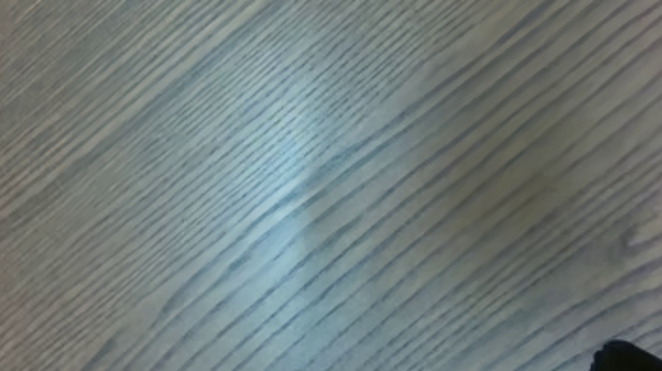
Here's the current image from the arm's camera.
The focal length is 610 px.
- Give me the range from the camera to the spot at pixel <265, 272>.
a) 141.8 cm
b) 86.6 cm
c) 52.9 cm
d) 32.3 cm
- d
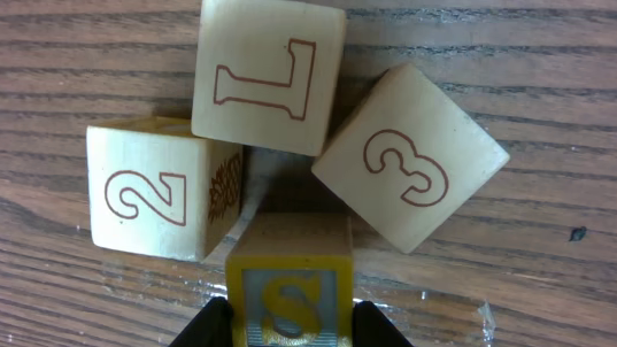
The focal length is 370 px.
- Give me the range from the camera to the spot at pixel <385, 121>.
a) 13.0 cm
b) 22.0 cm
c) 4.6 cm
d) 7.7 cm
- d
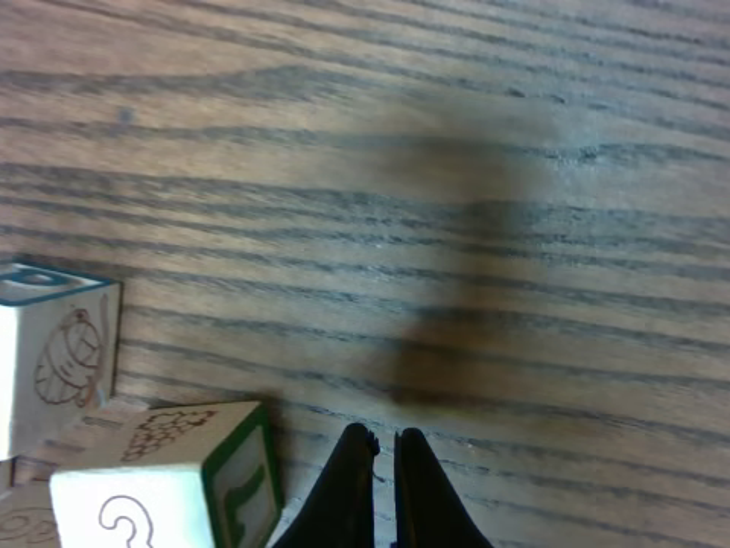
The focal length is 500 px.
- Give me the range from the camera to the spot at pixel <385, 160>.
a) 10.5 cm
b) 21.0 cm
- a
